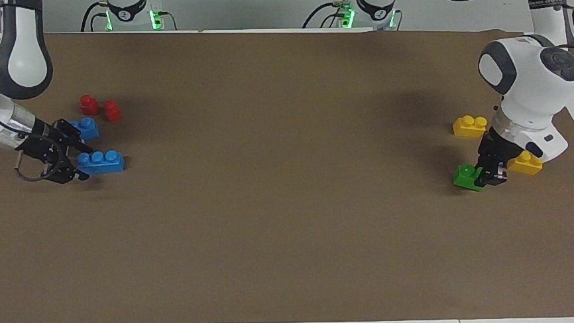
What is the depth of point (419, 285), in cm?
82.8
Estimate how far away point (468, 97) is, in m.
1.106
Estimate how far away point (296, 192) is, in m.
0.944
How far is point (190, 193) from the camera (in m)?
0.937
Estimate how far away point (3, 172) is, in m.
0.958
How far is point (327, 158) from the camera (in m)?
0.995
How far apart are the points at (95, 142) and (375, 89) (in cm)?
75.2
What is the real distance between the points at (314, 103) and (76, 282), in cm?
69.2
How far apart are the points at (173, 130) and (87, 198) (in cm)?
25.3
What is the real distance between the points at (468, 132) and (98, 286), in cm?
92.8
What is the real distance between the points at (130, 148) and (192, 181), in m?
0.182
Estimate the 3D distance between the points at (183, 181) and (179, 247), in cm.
15.3
